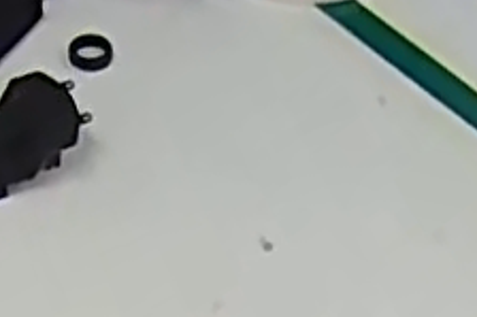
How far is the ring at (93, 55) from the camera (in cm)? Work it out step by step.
Opposite edges: (67, 52), (113, 52)
Real size ≈ 2.1 cm
Size in the image = 113 − 67 = 46 px
Focal length ≈ 1240 px
Depth = focal length × real size / size in the image = 1240 × 2.1 / 46 = 56.6 cm
